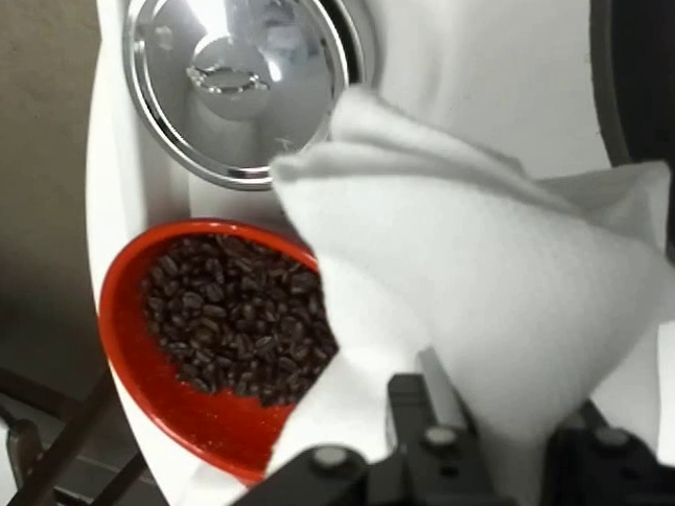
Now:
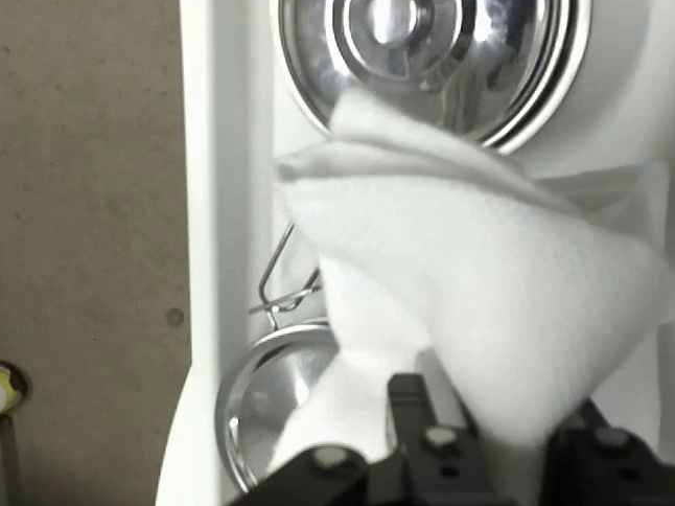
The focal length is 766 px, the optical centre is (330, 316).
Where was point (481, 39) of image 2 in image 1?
out of view
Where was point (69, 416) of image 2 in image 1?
[19, 200]
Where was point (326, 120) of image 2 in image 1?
out of view
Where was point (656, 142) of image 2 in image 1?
out of view
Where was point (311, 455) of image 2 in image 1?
on the gripper
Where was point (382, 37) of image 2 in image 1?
out of view
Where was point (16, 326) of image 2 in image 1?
out of view
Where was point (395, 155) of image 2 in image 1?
moved
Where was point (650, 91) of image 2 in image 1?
out of view
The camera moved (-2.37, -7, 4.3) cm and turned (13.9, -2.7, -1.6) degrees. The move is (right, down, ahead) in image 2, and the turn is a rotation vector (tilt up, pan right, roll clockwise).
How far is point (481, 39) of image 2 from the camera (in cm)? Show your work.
Same point in image 1: out of view, so can't triangulate
Depth ≈ 23.1 cm
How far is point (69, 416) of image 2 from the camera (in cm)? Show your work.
Same point in image 1: (19, 200)
Lens distortion: small
Without the rotation = (19, 200) rotated by (-13.9, 2.7, 1.6) degrees = (63, 379)
Shift in y = 379 − 416 = -37 px
Pixels from centre = 379 − 316 = 63 px
Depth = (focal length × move down − pixels from centre × move ahead) ÷ shift = (766 × (-7) − 63 × 4.3) ÷ (-37) = (-5362 − 270.9) ÷ (-37) = -5632.9 ÷ (-37) = 152.2 cm
